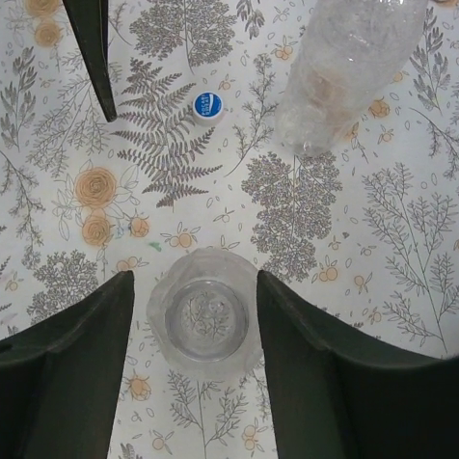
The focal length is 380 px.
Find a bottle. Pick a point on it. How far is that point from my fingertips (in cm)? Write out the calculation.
Where the fingertips would meet: at (194, 280), depth ≈ 14.9 cm
Bottle: at (359, 39), depth ≈ 20.1 cm
Ahead = object depth - fingertip depth = 20.1 - 14.9 = 5.2 cm
Right of the fingertips ≈ 8.8 cm
Down from the fingertips ≈ -12.2 cm
Distance = √(ahead² + right² + down²) = √(5.2² + 8.8² + (-12.2)²) = 15.9 cm
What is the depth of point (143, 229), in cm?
34.7
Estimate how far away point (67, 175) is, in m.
0.36
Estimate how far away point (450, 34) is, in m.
0.37
